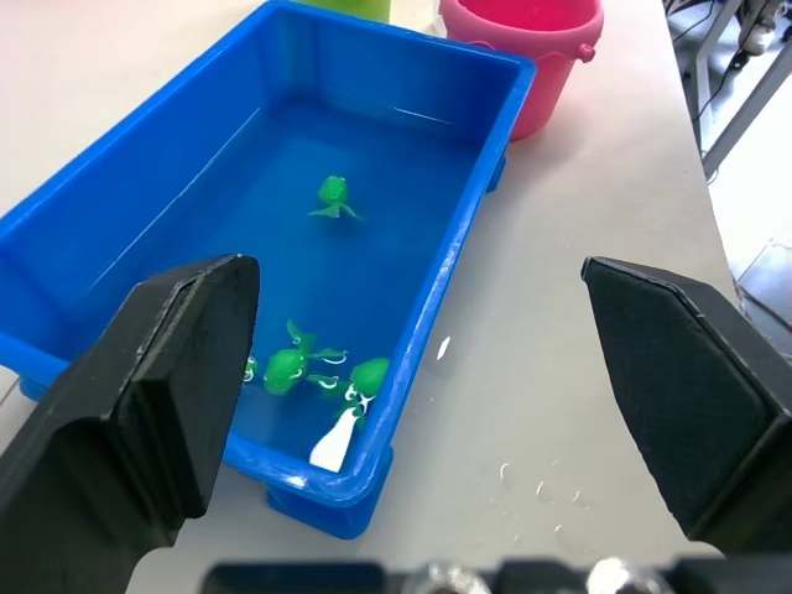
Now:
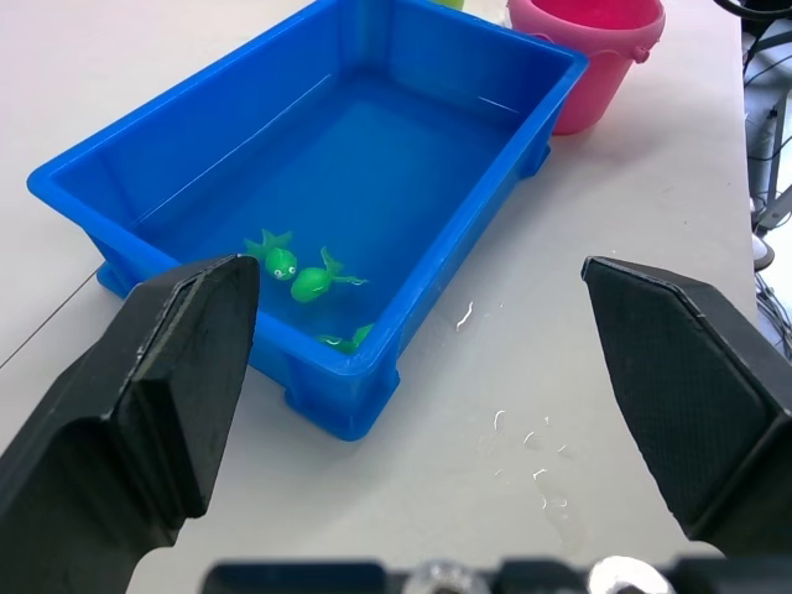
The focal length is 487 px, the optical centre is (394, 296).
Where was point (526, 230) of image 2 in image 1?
[496, 252]
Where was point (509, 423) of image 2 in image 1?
[517, 478]
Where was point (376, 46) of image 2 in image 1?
[307, 70]
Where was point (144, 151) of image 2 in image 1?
[58, 234]
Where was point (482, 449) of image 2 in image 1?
[494, 514]
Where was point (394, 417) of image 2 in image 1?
[393, 495]
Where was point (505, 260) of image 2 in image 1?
[480, 289]
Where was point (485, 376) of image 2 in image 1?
[483, 427]
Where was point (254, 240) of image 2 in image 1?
hidden
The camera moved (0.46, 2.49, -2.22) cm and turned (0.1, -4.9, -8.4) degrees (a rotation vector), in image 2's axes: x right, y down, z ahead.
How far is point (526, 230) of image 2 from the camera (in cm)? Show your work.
In image 1: (496, 252)
Lens distortion: small
Corrected for the turn = (496, 252) rotated by (-0.1, 4.9, 8.4) degrees = (546, 271)
Parallax in y = 271 − 230 = 41 px
Pixels from centre = 271 − 296 = -25 px
Depth = (focal length × move down − pixels from centre × move ahead) / parallax = (487 × 2.49 − (-25) × (-2.22)) / 41 = (1212.63 − 55.5) / 41 = 1157.13 / 41 = 28.2 cm
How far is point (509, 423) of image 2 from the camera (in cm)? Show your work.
In image 1: (517, 478)
Lens distortion: small
Corrected for the turn = (517, 478) rotated by (-0.1, 4.9, 8.4) degrees = (533, 503)
Parallax in y = 503 − 423 = 80 px
Pixels from centre = 503 − 296 = 207 px
Depth = (focal length × move down − pixels from centre × move ahead) / parallax = (487 × 2.49 − 207 × (-2.22)) / 80 = (1212.63 − (-459.54)) / 80 = 1672.17 / 80 = 20.9 cm
